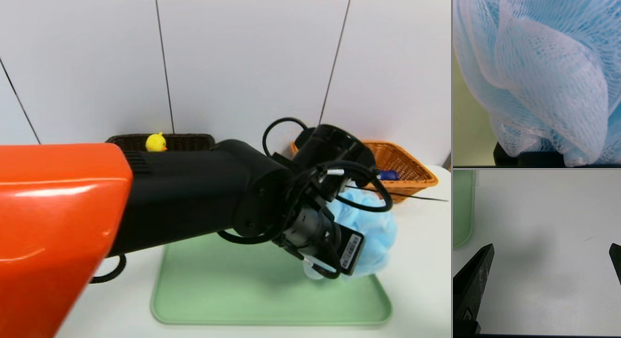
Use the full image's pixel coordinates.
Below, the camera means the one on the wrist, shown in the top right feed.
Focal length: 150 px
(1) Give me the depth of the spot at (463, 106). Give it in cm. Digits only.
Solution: 18.0
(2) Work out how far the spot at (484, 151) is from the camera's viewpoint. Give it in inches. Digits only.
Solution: 7.3
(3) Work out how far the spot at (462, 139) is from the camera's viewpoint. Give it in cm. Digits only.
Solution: 18.0
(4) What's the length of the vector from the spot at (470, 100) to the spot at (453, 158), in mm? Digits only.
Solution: 72
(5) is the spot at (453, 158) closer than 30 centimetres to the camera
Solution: Yep
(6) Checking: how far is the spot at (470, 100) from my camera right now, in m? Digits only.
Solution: 0.182
